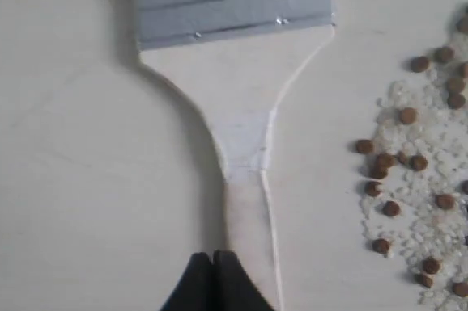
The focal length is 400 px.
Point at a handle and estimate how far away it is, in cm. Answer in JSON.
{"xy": [251, 233], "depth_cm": 19.7}
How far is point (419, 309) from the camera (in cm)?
20.4
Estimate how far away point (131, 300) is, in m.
0.22
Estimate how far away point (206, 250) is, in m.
0.21
